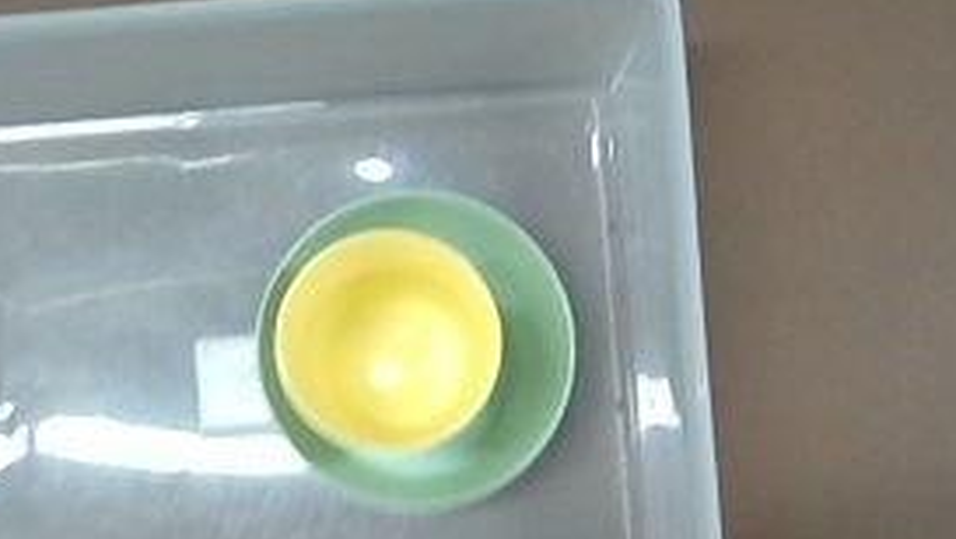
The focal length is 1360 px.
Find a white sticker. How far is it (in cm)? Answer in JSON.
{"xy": [232, 400], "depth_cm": 55.4}
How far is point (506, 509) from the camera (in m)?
0.55
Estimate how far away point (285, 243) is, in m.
0.56
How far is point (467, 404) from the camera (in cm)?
45.6
